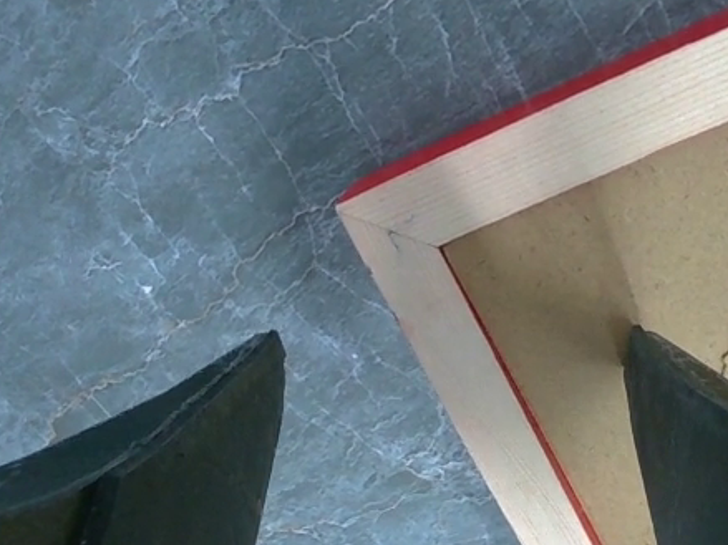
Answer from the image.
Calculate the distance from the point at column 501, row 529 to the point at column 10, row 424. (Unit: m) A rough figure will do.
0.13 m
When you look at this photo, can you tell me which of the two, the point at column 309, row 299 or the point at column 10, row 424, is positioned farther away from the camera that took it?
The point at column 10, row 424
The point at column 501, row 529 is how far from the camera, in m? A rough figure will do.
0.19 m
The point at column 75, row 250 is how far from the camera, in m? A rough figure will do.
0.18 m
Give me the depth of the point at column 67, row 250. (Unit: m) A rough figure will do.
0.18 m
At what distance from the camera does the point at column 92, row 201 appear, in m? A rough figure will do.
0.17 m
